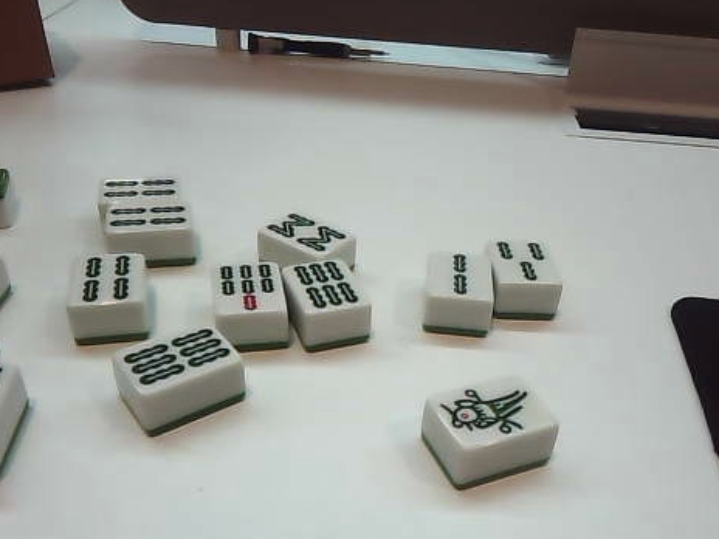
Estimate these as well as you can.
Can I get the width of the scattered white tiles? A rough figure will do. Reply in plain English.
Somewhere near 5 centimeters.
Tell me the distance from the viewpoint to the scattered white tiles. A rough figure will do. Reply in plain English.
Depth: 27 centimeters.
